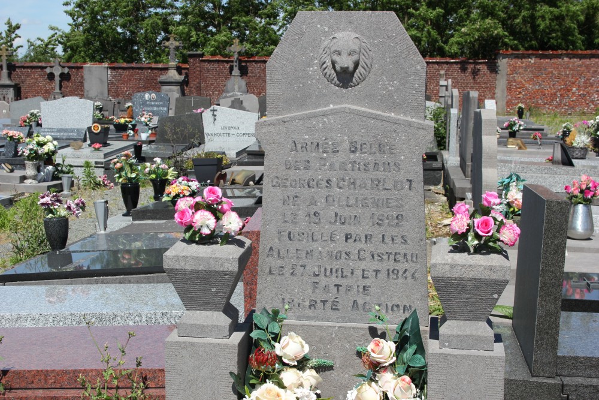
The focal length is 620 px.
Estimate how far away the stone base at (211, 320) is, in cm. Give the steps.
Edges: (177, 322), (238, 322)
Actual size ≈ 33.1 cm
Size in the image = 238 − 177 = 61 px
Depth = focal length × actual size / size in the image = 620 × 33.1 / 61 = 336.4 cm
